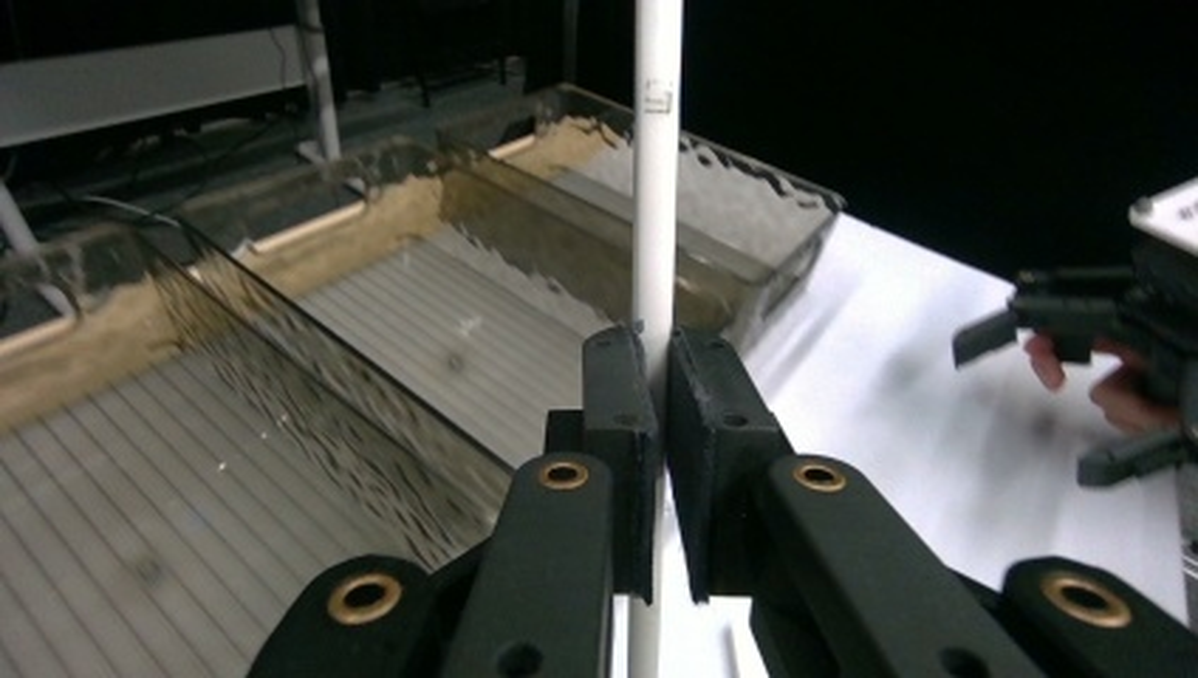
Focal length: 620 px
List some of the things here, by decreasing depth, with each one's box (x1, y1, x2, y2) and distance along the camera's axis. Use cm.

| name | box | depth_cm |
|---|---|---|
| clear plastic bin | [438, 85, 842, 347] | 49.3 |
| clear plastic bin | [178, 138, 613, 466] | 44.2 |
| clear plastic bin | [0, 226, 509, 675] | 29.4 |

